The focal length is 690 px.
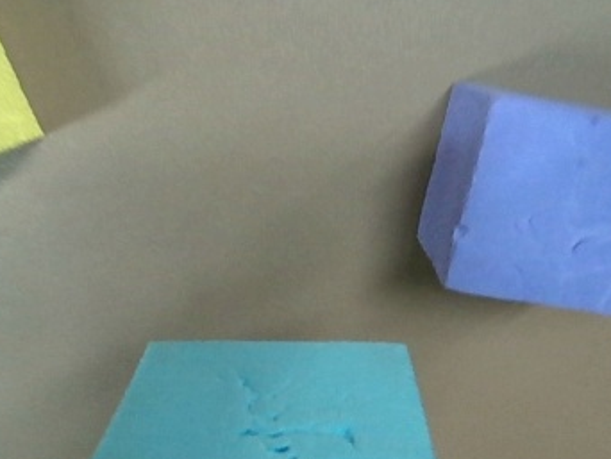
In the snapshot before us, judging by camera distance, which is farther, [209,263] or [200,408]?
[209,263]

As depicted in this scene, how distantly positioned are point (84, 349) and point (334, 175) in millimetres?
121

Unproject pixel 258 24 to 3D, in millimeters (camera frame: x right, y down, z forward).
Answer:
(-16, -72, 242)

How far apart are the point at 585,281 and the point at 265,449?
0.410ft

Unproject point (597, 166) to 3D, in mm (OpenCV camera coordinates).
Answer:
(83, -18, 194)

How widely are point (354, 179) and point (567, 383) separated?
120mm

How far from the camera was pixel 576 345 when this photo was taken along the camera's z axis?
0.27 metres

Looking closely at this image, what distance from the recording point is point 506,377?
27.5 centimetres

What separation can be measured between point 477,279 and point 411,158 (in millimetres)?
64

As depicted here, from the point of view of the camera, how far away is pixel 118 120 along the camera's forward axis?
0.830 feet

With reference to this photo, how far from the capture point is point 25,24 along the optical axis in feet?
0.81

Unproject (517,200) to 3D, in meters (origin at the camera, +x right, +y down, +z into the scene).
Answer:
(0.061, -0.008, 0.198)

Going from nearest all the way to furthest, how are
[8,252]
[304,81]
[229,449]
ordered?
[229,449]
[304,81]
[8,252]

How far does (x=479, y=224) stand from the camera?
0.20m

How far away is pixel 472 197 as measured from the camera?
19.8 centimetres

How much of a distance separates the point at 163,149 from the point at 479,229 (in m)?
0.12

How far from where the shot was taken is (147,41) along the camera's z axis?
0.805ft

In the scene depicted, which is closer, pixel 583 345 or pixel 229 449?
pixel 229 449

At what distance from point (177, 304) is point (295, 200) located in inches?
2.45

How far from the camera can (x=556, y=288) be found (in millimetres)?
205

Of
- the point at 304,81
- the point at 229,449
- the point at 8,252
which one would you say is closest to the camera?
the point at 229,449

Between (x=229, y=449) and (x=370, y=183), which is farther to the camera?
(x=370, y=183)

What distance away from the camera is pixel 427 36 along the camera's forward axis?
0.24m
